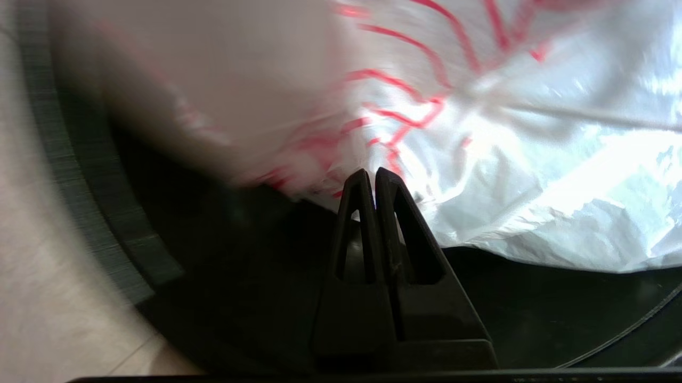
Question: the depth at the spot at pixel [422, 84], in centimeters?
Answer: 14.2 centimeters.

